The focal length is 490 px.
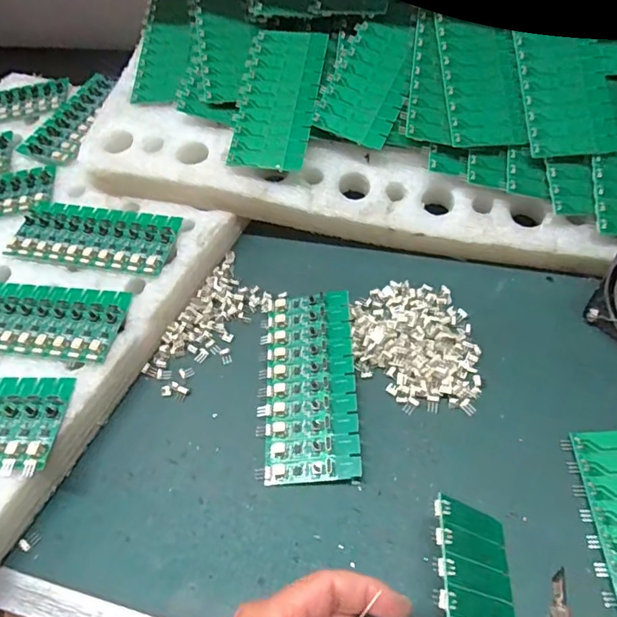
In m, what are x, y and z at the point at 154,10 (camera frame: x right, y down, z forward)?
(-0.154, -0.297, 0.490)

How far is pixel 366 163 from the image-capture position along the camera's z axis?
1.357ft

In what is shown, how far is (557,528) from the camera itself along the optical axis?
28.5 centimetres

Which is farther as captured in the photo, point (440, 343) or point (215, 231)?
point (215, 231)

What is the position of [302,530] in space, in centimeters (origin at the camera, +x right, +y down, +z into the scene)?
(-0.3, 13.5, 29.8)

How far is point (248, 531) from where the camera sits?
0.302m

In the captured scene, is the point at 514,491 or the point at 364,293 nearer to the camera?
the point at 514,491

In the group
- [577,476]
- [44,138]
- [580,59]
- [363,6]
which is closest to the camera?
[577,476]

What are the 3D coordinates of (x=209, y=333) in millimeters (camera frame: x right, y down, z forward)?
(-78, 19, 386)

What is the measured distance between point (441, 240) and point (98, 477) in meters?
0.304

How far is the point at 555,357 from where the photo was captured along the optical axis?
1.154ft

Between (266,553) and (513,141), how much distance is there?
0.341 meters

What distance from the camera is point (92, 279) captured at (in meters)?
0.390

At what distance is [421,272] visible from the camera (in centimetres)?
40.3

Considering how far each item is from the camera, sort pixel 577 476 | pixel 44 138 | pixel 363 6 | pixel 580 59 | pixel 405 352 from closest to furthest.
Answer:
pixel 577 476 < pixel 405 352 < pixel 580 59 < pixel 363 6 < pixel 44 138

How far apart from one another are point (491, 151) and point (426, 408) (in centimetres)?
20.6

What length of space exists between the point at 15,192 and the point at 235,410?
0.994ft

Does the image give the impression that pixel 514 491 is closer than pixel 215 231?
Yes

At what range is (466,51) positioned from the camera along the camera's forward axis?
1.309 feet

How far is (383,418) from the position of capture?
0.334 m

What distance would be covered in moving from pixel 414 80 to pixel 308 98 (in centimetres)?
8.8

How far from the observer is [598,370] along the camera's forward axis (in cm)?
34.2

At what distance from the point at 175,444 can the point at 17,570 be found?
0.114 m
